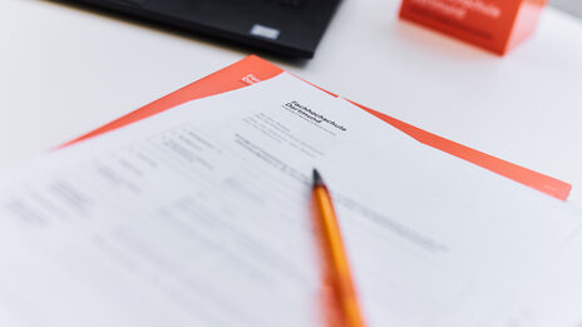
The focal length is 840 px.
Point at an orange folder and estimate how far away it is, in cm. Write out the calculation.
Position in the image: (270, 70)
Edge pixels: (63, 145), (571, 187)
Span in pixels = sqrt((571 - 63)^2 + (187 - 145)^2) = 510 px
Actual span ≈ 27.0 cm
Depth = focal length * actual span / span in pixels = 840 * 27.0 / 510 = 44.5 cm
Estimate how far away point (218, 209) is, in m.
0.368
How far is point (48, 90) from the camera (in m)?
0.447
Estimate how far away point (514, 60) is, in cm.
54.0
